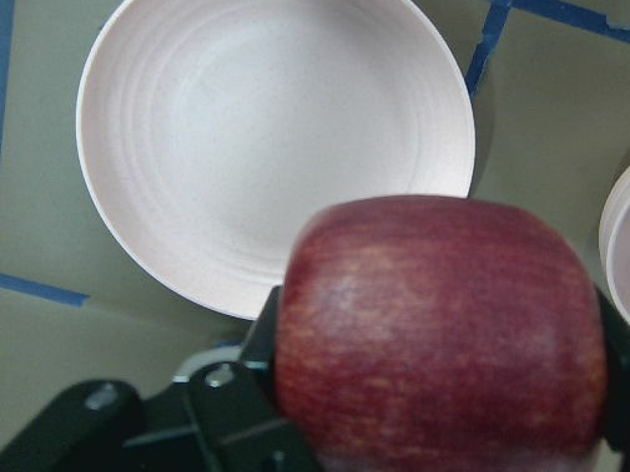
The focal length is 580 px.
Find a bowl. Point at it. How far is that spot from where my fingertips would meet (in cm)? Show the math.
Where the fingertips would meet: pixel (431, 312), depth ≈ 15.9 cm
Bowl: pixel (267, 85), depth ≈ 30.2 cm
Ahead = object depth − fingertip depth = 30.2 − 15.9 = 14.3 cm
Right of the fingertips ≈ -7.5 cm
Down from the fingertips ≈ -8.3 cm
Straight-line distance = √(ahead² + right² + down²) = √(14.3² + (-7.5)² + (-8.3)²) = 18.2 cm
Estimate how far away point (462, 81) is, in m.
0.28
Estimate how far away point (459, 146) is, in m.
0.30
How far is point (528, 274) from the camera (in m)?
0.12
